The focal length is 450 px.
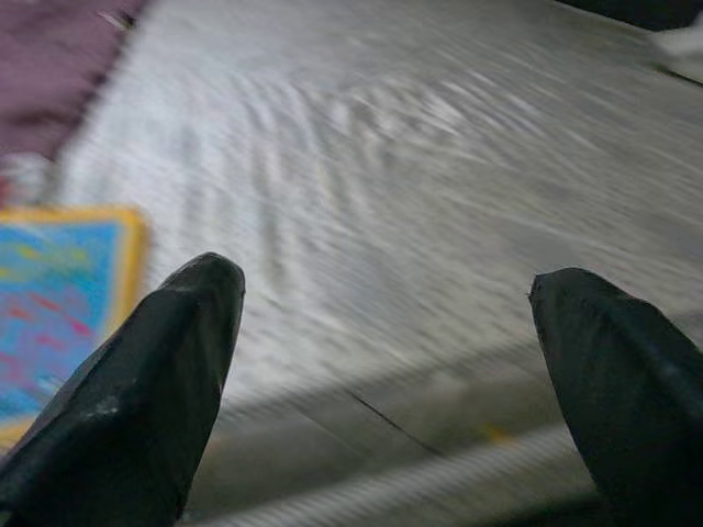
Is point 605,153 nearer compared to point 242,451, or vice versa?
point 242,451

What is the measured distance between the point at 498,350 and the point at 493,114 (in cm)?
43.7

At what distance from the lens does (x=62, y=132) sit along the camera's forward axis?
49.4cm

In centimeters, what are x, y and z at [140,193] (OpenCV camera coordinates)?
(-20.3, -6.0, 42.8)

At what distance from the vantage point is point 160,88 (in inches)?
25.68

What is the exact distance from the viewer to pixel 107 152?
0.490 meters

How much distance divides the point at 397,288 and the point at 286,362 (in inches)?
4.12

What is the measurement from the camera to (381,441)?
0.286m

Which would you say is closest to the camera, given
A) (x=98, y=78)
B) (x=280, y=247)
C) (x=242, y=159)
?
(x=280, y=247)

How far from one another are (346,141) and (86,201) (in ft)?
0.939

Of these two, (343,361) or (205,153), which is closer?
(343,361)

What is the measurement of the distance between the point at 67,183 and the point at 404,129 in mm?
387

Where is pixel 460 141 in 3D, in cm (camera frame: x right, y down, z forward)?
(13.6, -14.4, 55.6)

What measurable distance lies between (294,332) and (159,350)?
24.0 cm

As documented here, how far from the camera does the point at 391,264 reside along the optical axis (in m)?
0.362

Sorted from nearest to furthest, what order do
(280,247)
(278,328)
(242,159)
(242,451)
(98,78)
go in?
1. (242,451)
2. (278,328)
3. (280,247)
4. (242,159)
5. (98,78)

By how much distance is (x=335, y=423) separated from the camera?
0.896 feet

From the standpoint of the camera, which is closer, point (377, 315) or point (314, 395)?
point (314, 395)

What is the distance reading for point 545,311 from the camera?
99 mm

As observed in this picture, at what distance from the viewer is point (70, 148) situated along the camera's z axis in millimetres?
493

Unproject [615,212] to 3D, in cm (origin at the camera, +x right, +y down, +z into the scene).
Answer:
(26.2, -4.4, 44.3)

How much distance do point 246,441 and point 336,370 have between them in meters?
0.066

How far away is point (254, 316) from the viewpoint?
0.310m
